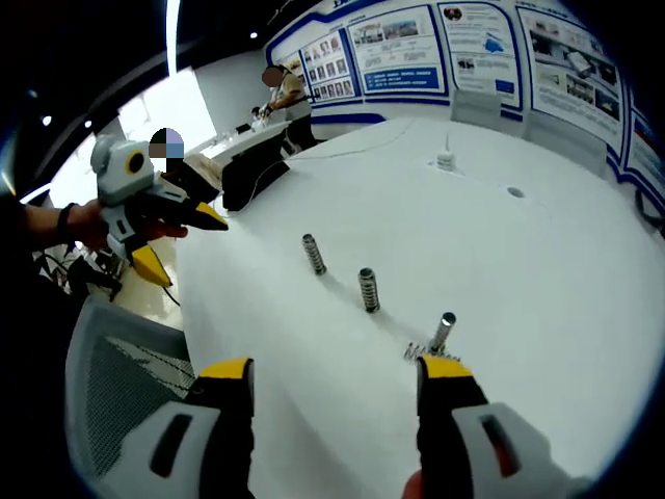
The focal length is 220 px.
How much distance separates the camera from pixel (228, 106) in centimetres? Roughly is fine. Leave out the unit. 304
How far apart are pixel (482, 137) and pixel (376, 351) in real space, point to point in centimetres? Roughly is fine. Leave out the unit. 81
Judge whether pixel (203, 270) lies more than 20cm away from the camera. yes
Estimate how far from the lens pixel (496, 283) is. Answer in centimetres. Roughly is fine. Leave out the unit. 21
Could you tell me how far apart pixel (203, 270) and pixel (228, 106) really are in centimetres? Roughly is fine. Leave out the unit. 434
